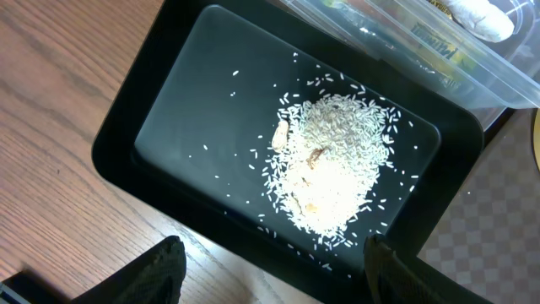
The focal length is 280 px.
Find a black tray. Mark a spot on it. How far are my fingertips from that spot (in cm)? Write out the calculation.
Where the fingertips would meet: at (269, 249), depth: about 9.5 cm
Black tray: at (164, 171), depth: about 26.0 cm
Forward = object depth - fingertip depth = 26.0 - 9.5 = 16.5 cm
Right of the fingertips: about -10.2 cm
Down from the fingertips: about -1.6 cm
Straight-line distance = sqrt(forward^2 + right^2 + down^2) = sqrt(16.5^2 + (-10.2)^2 + (-1.6)^2) = 19.5 cm
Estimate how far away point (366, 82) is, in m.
0.240
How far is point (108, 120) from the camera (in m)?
0.220
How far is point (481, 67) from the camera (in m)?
0.154
